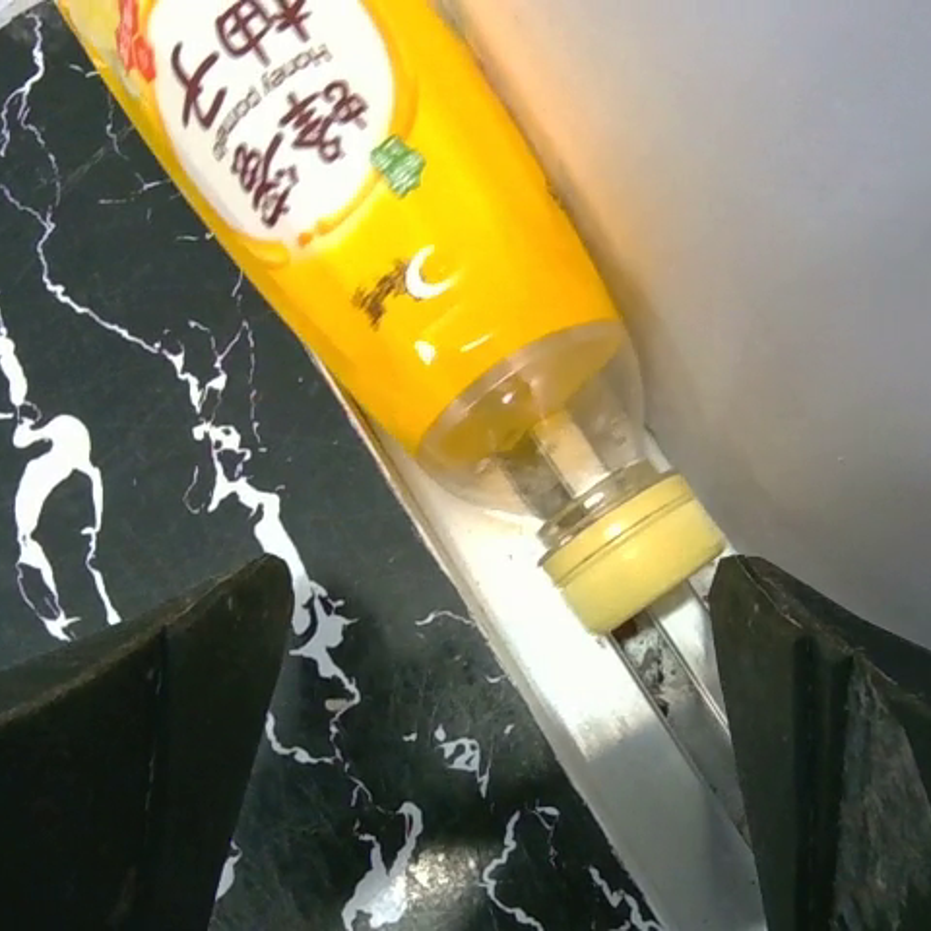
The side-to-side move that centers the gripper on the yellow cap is 26mm right.
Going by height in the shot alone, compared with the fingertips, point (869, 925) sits lower.
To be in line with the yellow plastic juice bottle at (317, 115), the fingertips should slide 30mm left.
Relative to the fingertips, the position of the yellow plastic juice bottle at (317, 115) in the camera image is higher.
